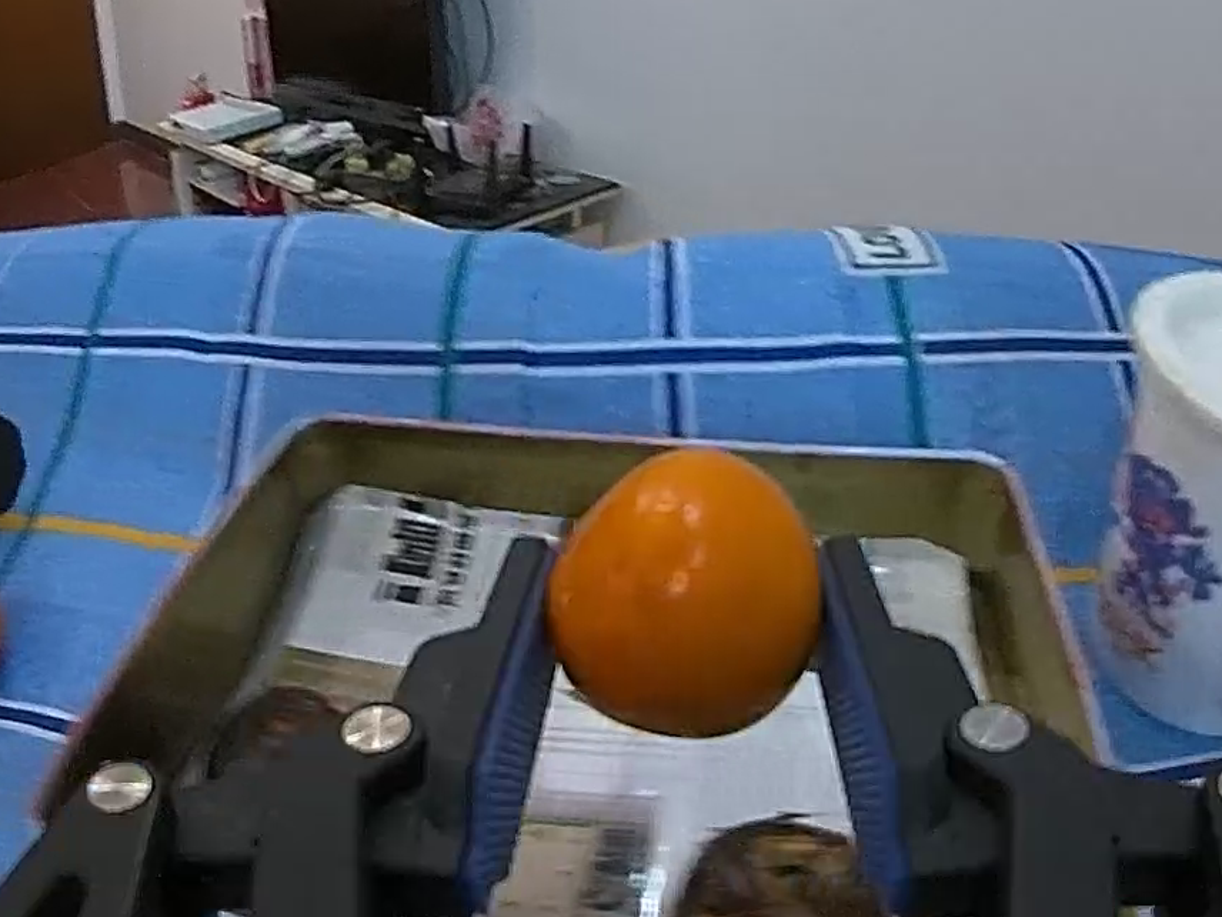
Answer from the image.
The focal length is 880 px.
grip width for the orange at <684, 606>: 0.035m
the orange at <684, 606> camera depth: 0.097m
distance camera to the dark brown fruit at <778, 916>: 0.129m
